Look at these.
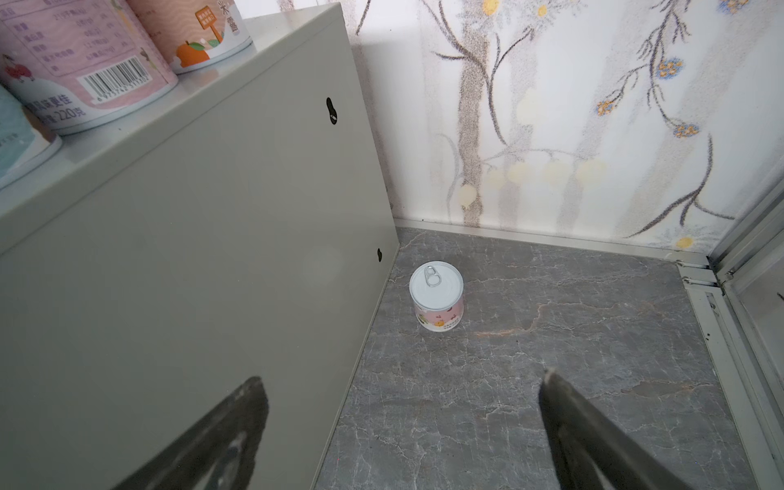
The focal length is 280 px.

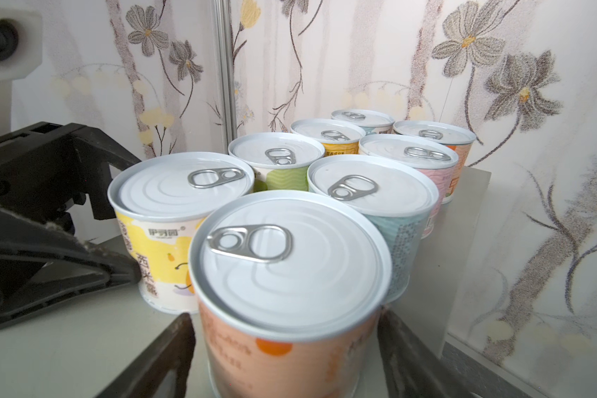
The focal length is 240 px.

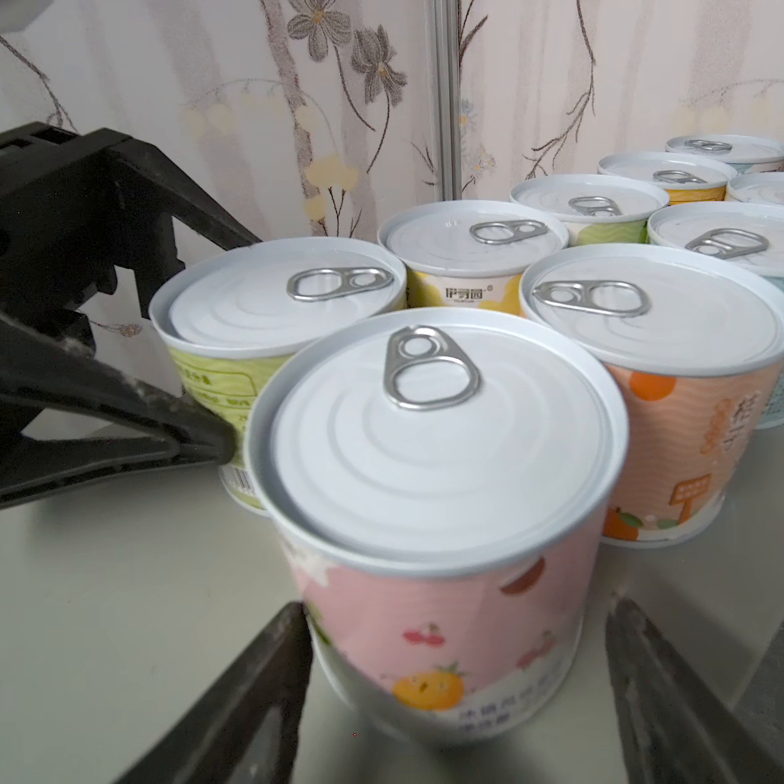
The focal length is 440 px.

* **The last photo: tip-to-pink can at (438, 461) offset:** left: 0 cm; up: 4 cm; forward: 1 cm
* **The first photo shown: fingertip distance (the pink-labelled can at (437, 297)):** 29 cm
